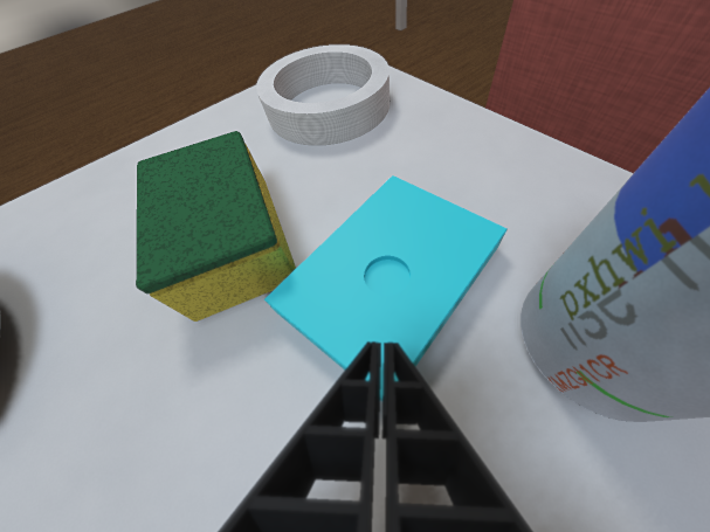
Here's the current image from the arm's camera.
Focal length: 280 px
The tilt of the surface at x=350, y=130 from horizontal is 90°.
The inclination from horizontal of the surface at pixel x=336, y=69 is 90°.
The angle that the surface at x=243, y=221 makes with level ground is 0°.
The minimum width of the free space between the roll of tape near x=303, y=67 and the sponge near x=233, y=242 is 0.04 m.
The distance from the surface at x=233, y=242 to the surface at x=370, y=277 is 0.06 m.
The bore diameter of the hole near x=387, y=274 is 0.02 m.
